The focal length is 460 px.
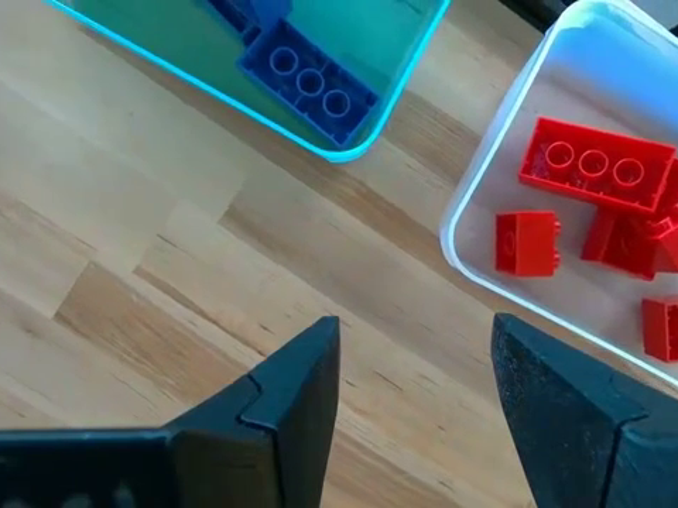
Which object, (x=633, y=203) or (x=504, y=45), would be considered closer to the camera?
(x=633, y=203)

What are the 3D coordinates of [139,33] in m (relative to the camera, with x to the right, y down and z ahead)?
(-0.104, -0.116, 0.249)

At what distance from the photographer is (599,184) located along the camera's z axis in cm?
21.5

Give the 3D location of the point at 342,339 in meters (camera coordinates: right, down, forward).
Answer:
(0.003, 0.047, 0.255)

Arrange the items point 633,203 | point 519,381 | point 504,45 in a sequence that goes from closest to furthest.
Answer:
point 519,381 < point 633,203 < point 504,45

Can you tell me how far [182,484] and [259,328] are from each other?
22.0 cm

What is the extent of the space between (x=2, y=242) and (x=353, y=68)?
20.8 cm

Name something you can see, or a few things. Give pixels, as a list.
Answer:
- clear bin (595, 58)

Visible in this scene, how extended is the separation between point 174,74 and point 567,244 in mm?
235

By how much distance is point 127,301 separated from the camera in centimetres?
25.5

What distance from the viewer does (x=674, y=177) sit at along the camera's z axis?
219 mm

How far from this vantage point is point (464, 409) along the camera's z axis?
255 mm

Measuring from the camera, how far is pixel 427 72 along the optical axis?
0.249 m

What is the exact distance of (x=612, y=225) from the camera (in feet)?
0.736

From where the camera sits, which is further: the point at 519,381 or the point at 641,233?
the point at 641,233

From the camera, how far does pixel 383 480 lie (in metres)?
0.257

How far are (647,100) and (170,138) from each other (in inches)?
10.00

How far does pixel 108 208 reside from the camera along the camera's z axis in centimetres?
25.3
